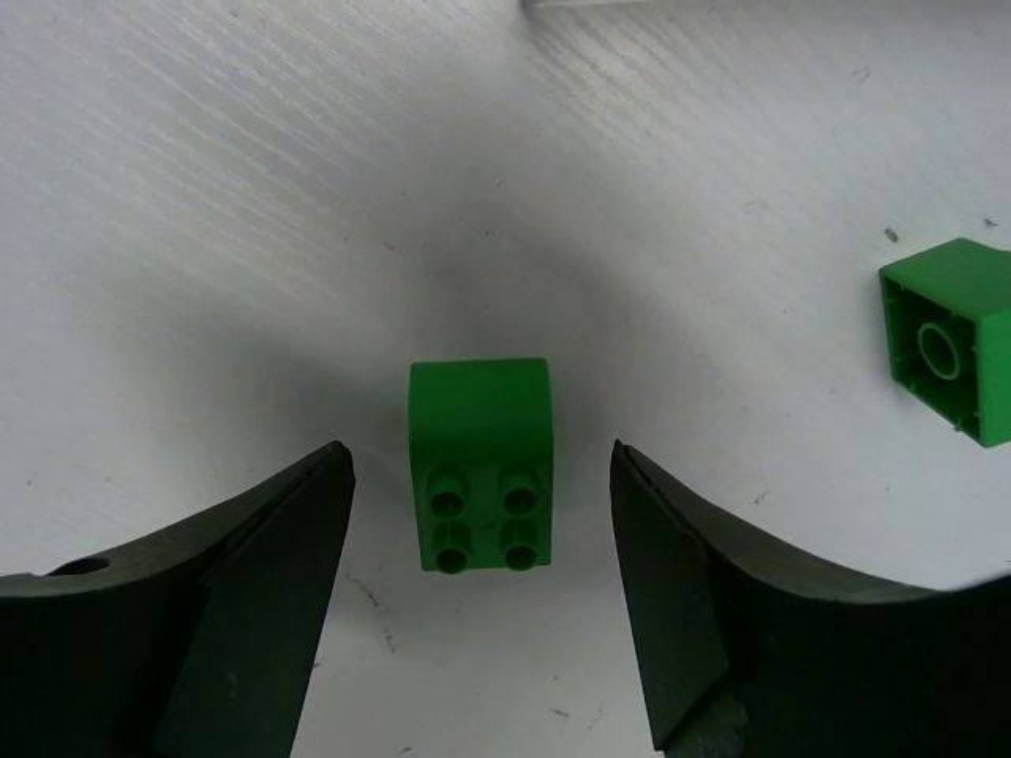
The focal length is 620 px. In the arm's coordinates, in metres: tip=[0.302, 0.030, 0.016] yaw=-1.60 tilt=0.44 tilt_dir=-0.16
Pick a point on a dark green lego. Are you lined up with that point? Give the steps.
Dark green lego: pixel (482, 430)
Where the gripper would land: (479, 457)
Error right in the picture ≈ 0.001 m
Error up in the picture ≈ 0.013 m
Picture right, in the arm's axes = (cos(yaw), sin(yaw)) = (cos(-1.60), sin(-1.60)) = (-0.029, -1.000)
Picture up, in the arm's axes = (-sin(yaw), cos(yaw)) = (1.000, -0.029)
Move = error right · picture right + error up · picture up = 0.001 · (-0.029, -1.000) + 0.013 · (1.000, -0.029) = (0.013, -0.001) m
New position = tip + move = (0.302, 0.030) + (0.013, -0.001) = (0.315, 0.029) m
Distance to move = √(0.013² + (-0.001)²) = 0.013 m
Lined up (within 0.02 m)? 0.013 < 0.02, so yes
